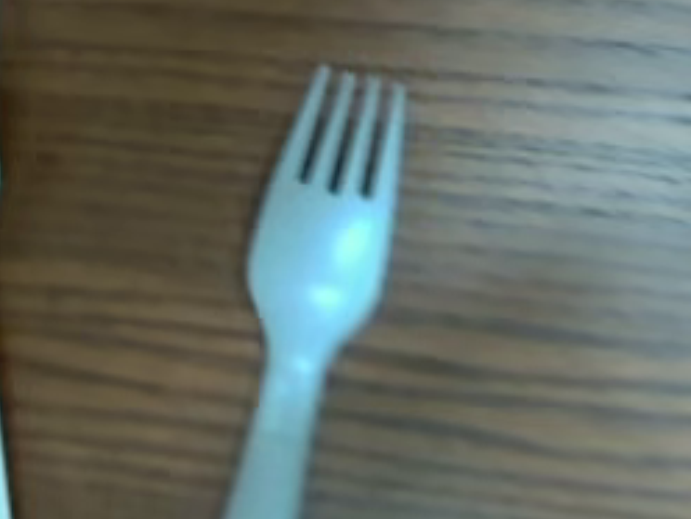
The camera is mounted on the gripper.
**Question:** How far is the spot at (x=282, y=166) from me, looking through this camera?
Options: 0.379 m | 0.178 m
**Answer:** 0.178 m

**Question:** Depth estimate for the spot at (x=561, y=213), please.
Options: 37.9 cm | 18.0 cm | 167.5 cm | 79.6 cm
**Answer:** 18.0 cm

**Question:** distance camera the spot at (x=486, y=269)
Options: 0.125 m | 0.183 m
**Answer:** 0.183 m

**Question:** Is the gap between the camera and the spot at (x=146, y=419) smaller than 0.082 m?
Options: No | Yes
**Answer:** No

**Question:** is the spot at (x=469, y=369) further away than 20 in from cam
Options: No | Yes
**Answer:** No

